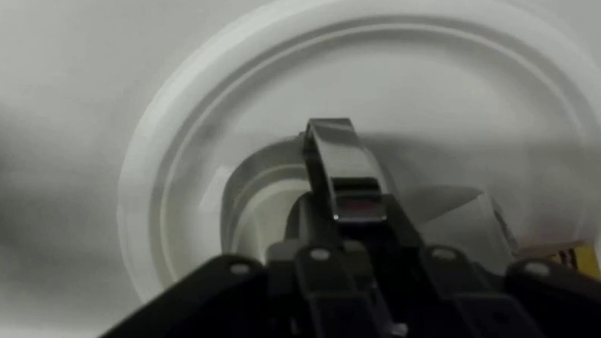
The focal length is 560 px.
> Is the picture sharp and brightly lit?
No, it is rather dim and soft, with blurry details.
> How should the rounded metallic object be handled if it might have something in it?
Grip it firmly but gently and keep it level so that nothing spills.
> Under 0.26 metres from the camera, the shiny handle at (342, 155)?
Yes.
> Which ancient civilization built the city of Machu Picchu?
The Inca built Machu Picchu in the 15th century.
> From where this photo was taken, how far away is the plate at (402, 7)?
0.218 metres.
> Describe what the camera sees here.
A large white plate rests on a pale surface, with a rounded metallic object and a shiny bent metal strip over it. Dark gripper parts cover much of the bottom of the view. Toward the right there is a pale, flat-sided item and something with yellow and black on it.
